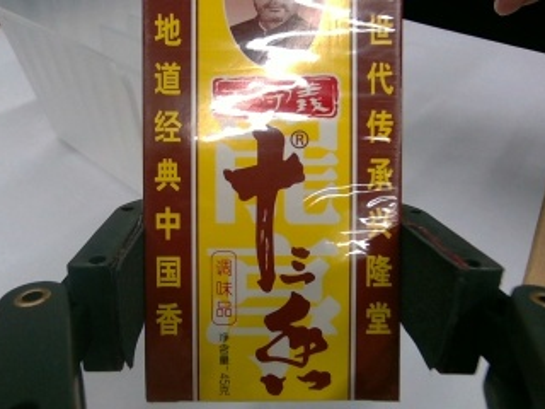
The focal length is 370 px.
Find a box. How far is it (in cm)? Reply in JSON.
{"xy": [273, 74], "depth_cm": 7.8}
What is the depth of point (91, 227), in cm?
21.2
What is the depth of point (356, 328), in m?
0.08
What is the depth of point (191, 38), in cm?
7.8
